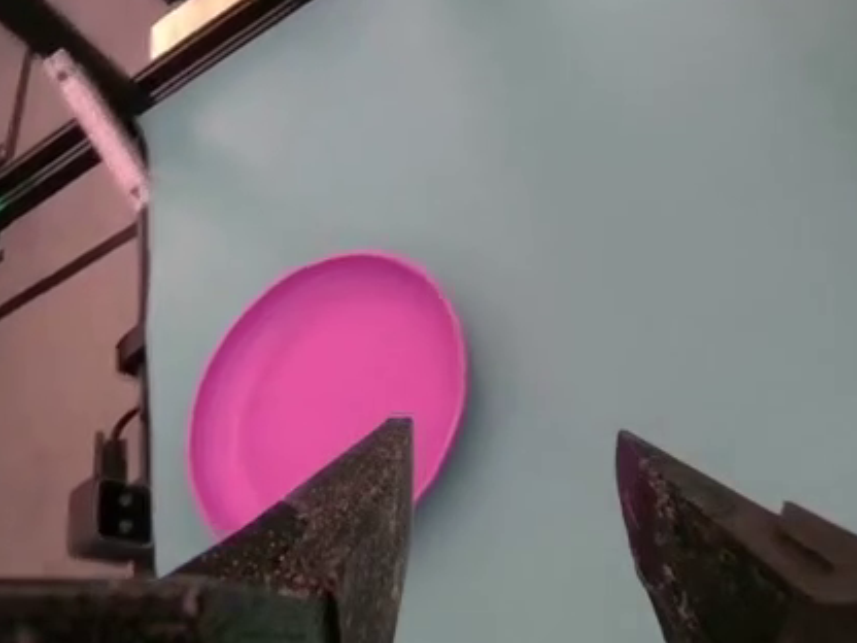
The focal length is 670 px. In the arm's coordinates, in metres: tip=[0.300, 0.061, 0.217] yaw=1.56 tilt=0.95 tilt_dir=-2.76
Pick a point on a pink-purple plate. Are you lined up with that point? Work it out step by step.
Pink-purple plate: pixel (328, 384)
Where the gripper would land if lowered vertically: (715, 593)
Error right in the picture ≈ -0.209 m
Error up in the picture ≈ 0.134 m
Picture right, in the arm's axes = (cos(yaw), sin(yaw)) = (cos(1.56), sin(1.56)) = (0.011, 1.000)
Picture up, in the arm's axes = (-sin(yaw), cos(yaw)) = (-1.000, 0.011)
Move = error right × picture right + error up × picture up = -0.209 × (0.011, 1.000) + 0.134 × (-1.000, 0.011) = (-0.136, -0.208) m
New position = tip + move = (0.300, 0.061) + (-0.136, -0.208) = (0.164, -0.147) m
Length of the move = √((-0.136)² + (-0.208)²) = 0.249 m
Lined up (within 0.02 m)? 0.249 ≥ 0.02, so no
